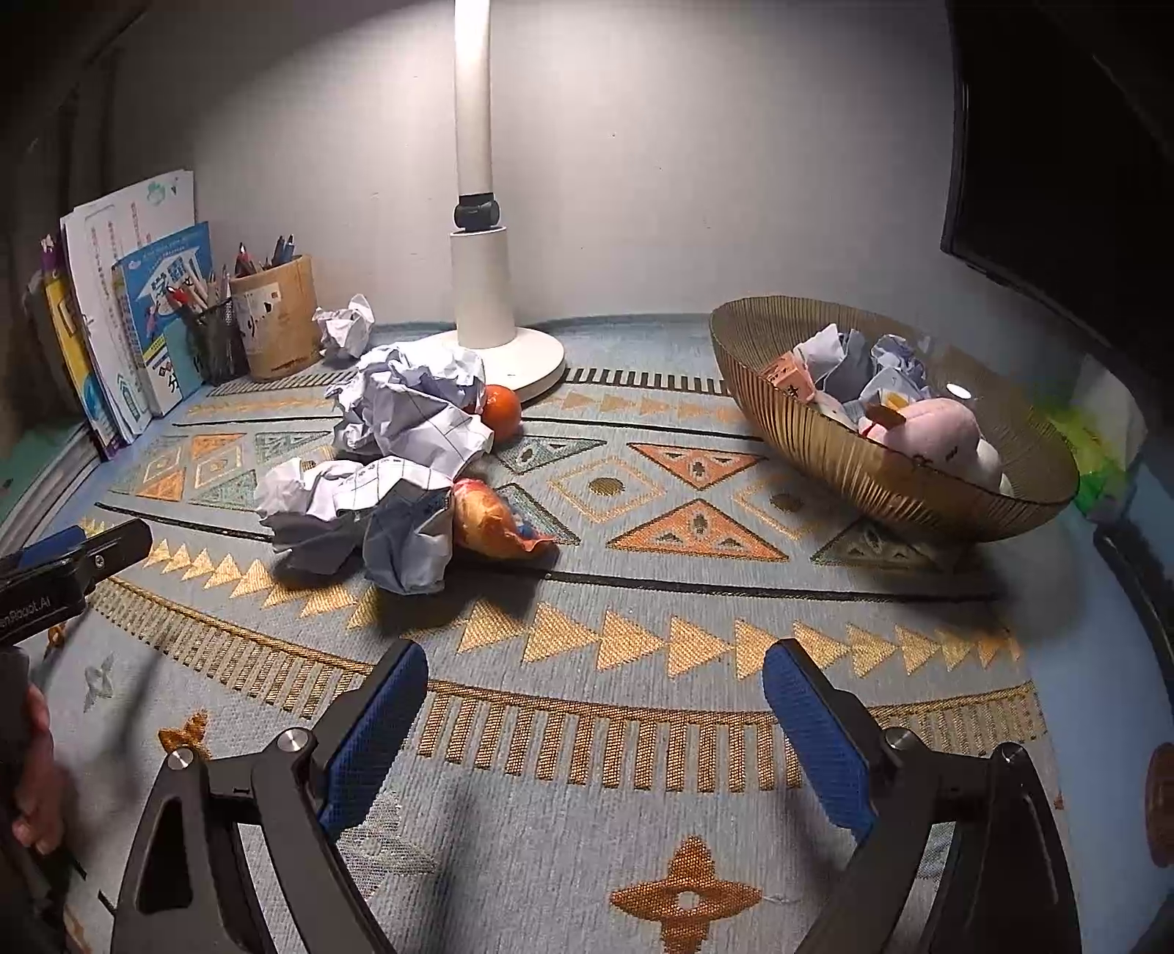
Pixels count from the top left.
Query: Is it true that the part of the ribbed gold bowl seen at (x=844, y=470) is anywhere but the right half of the image?
Result: No.
Query: When swapping the pink plush and the orange snack packet seen at (x=492, y=522), which object travels toward the left of the frame: the pink plush or the orange snack packet seen at (x=492, y=522)?
Result: The pink plush.
Query: To crop this photo so the pink plush stays in but the orange snack packet seen at (x=492, y=522) is cut off, which side should I trim from, right or left?
Result: Left.
